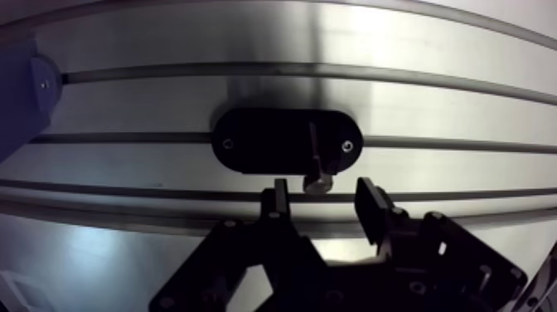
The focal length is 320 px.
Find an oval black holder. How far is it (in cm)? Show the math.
Location: (256, 143)
Opposite edges: (211, 142), (361, 148)
Size in pixels = √((361 - 211)² + (148 - 142)²) = 150 px
True size ≈ 10.4 cm
Depth = focal length × true size / size in pixels = 320 × 10.4 / 150 = 22.2 cm
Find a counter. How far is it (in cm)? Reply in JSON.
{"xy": [430, 99], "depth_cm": 20.6}
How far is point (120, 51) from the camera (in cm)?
19.4
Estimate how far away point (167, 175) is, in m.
0.240
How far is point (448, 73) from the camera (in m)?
0.196
